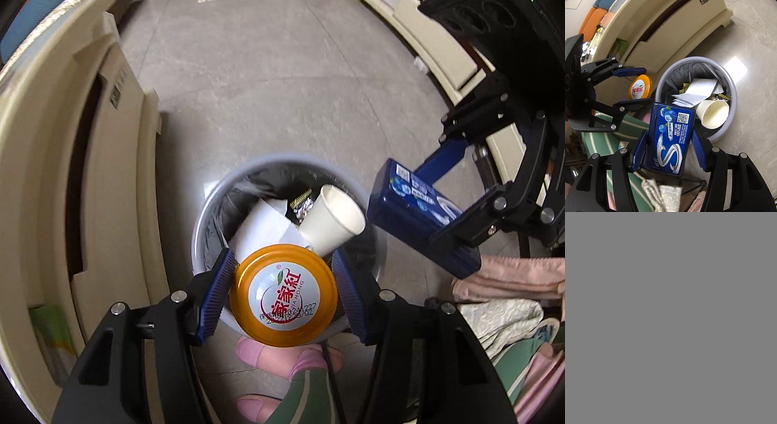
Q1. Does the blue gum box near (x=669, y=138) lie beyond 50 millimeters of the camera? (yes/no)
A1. Yes

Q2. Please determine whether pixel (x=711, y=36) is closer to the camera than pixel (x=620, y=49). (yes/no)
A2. No

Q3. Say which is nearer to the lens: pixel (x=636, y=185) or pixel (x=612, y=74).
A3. Pixel (x=612, y=74)

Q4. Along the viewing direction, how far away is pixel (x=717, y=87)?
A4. 274 millimeters

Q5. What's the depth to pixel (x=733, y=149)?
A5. 362 millimeters

